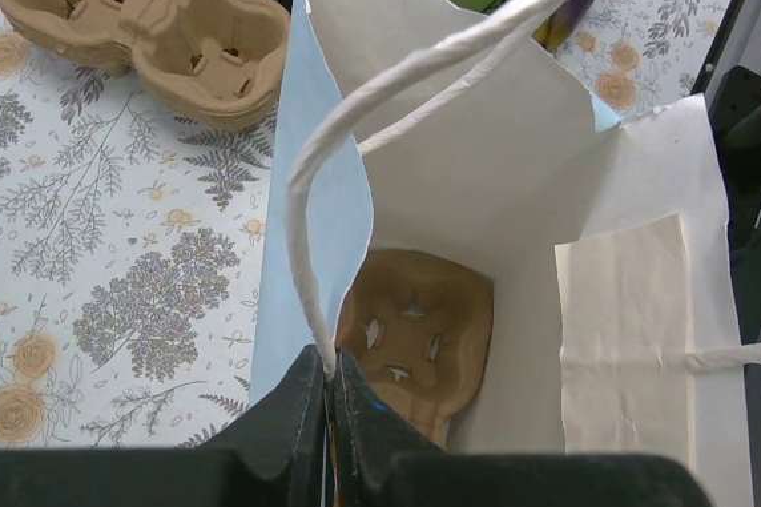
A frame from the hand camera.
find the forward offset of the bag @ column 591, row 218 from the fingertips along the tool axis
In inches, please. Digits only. 4
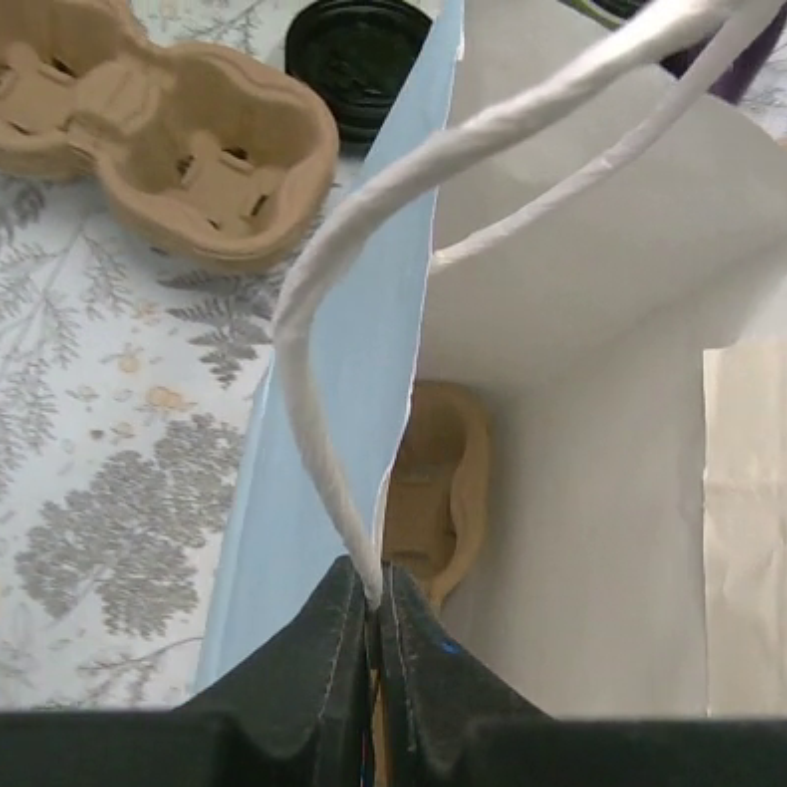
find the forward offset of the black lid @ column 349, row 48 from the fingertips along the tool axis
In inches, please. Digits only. 16
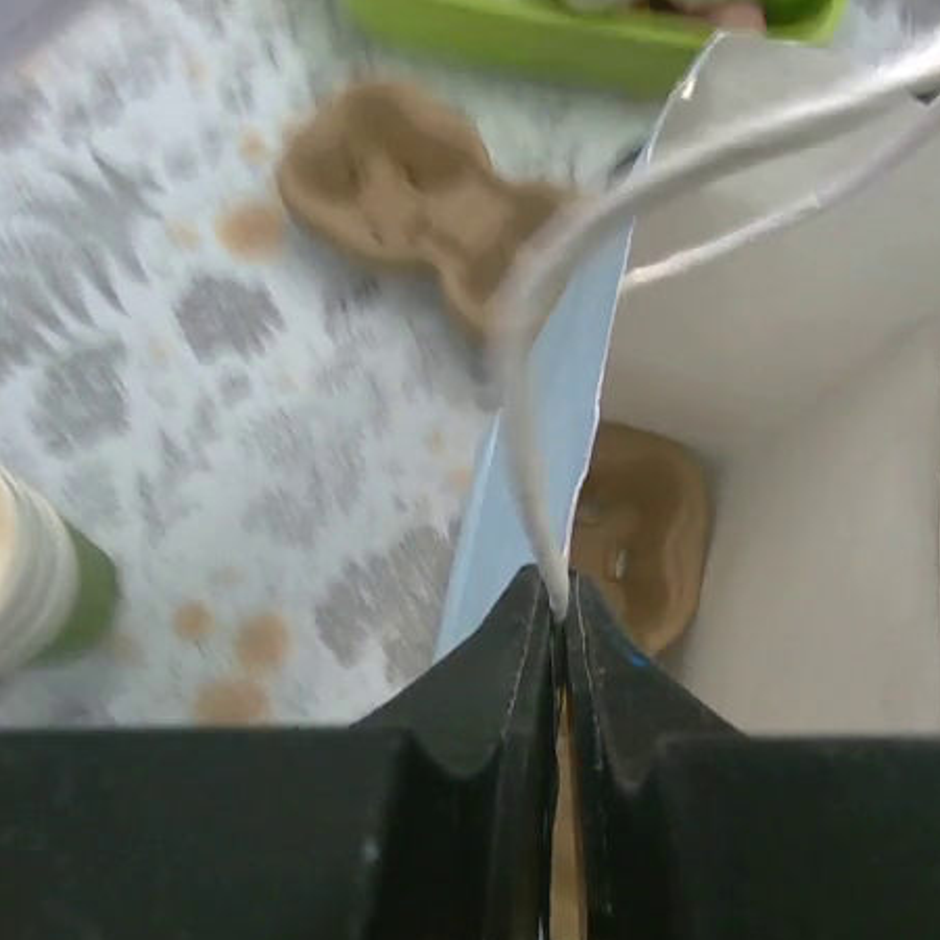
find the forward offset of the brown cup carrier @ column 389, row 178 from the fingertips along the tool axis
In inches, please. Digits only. 15
